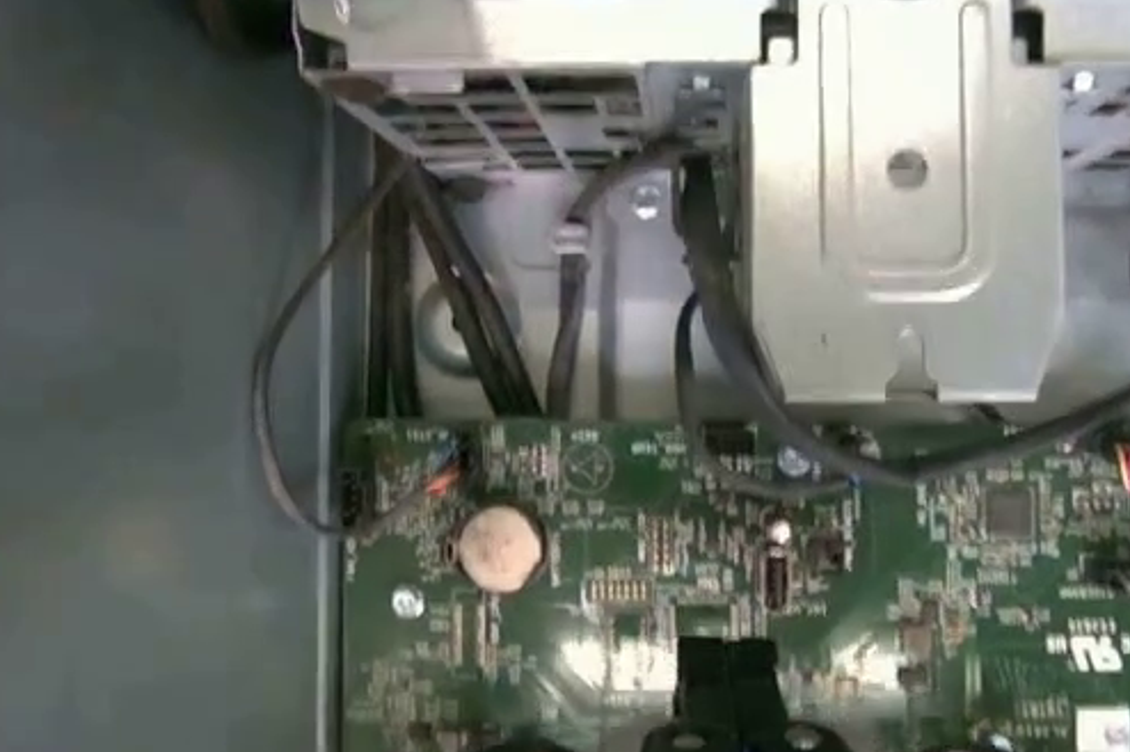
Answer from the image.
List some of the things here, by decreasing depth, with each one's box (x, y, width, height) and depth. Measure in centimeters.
1. black cable: [380, 194, 43, 224], 23.5 cm
2. silver screw: [629, 183, 34, 39], 23.4 cm
3. black cable: [403, 165, 137, 251], 23.3 cm
4. silver screw: [391, 585, 34, 34], 22.0 cm
5. silver screw: [775, 448, 37, 32], 21.9 cm
6. black cable: [249, 160, 179, 377], 20.2 cm
7. black cable: [544, 137, 147, 281], 18.9 cm

